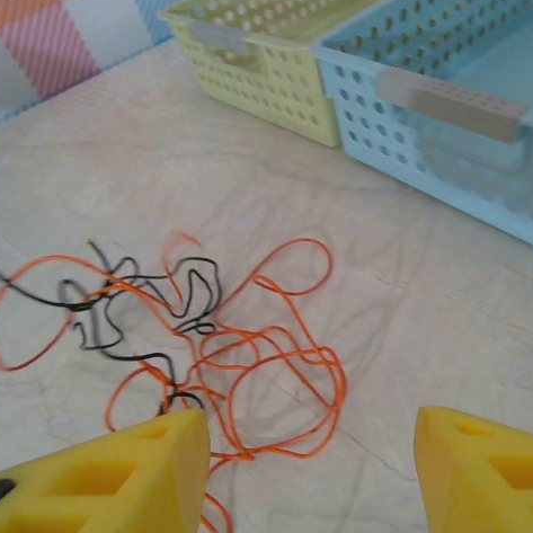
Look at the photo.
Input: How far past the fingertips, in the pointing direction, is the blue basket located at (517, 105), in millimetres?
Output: 125 mm
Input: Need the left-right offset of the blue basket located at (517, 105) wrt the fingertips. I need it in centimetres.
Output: Right by 8.7 cm
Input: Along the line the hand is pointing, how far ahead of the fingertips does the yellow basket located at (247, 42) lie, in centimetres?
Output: 27.0 cm
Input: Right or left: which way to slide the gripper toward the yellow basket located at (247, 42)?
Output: Left
